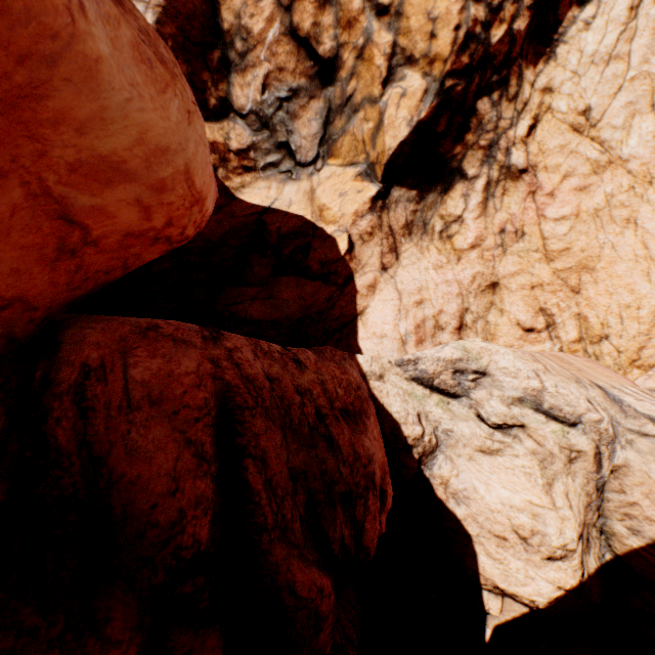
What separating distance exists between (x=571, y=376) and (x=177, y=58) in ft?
55.8

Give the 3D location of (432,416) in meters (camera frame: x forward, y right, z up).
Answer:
(9.48, 3.04, -2.56)

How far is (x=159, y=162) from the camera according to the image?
4.76m

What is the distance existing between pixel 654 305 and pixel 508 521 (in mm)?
10246

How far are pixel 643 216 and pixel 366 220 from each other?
34.5 feet

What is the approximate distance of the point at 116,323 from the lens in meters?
6.03

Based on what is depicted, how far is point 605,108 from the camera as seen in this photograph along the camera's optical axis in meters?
12.3

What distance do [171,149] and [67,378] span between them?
3.60m

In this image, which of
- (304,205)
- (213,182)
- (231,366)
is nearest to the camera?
(231,366)

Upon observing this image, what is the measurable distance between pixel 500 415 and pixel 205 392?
7.70 meters

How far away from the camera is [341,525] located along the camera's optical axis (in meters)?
5.46

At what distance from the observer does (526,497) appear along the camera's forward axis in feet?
26.2

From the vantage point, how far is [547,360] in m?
9.69

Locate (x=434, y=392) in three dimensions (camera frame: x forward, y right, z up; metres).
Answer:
(9.72, 3.17, -1.93)

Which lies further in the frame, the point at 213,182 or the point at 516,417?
the point at 516,417

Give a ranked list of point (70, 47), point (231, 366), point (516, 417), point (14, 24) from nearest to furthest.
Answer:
point (14, 24), point (70, 47), point (231, 366), point (516, 417)

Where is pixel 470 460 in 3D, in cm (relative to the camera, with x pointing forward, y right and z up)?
(911, 397, -369)

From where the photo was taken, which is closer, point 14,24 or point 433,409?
point 14,24

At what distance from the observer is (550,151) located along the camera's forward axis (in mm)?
12289

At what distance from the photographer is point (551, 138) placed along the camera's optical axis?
12.3m

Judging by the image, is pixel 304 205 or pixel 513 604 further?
pixel 304 205

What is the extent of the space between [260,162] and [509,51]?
985 centimetres

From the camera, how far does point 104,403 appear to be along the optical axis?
4.46m
